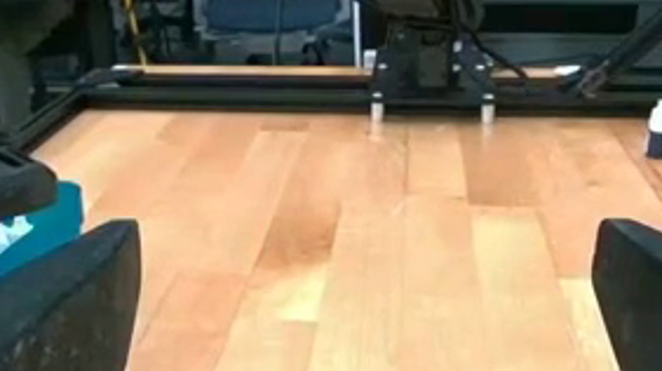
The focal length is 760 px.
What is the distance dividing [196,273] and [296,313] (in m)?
0.08

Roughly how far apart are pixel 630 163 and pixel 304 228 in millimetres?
290

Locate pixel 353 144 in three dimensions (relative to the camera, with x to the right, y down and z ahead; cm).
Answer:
(1.9, -3.8, 68.5)

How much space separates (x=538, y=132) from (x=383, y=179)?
181 millimetres

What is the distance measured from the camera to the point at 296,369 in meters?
0.39

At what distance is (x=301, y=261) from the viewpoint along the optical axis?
1.620 ft

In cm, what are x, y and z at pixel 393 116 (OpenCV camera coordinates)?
(6.1, -6.9, 75.2)

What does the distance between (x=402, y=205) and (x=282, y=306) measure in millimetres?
157

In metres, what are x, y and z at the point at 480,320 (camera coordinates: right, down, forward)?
(0.082, 0.074, 0.432)

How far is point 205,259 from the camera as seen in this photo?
498 mm

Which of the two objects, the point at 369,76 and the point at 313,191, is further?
the point at 369,76

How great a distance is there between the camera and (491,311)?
442 mm

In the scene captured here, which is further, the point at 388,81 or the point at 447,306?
the point at 388,81

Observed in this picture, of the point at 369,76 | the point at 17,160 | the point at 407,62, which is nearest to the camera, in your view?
the point at 17,160

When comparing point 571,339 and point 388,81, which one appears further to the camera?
point 388,81

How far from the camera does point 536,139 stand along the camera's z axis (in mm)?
693

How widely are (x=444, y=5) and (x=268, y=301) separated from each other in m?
0.37

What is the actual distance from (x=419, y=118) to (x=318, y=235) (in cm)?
26.0

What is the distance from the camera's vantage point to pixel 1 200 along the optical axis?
12.73 inches

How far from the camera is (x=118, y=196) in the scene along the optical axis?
590mm

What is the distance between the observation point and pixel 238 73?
863 millimetres

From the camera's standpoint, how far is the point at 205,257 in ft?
1.64

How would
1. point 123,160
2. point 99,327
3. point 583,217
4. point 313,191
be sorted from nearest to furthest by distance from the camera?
point 99,327 → point 583,217 → point 313,191 → point 123,160
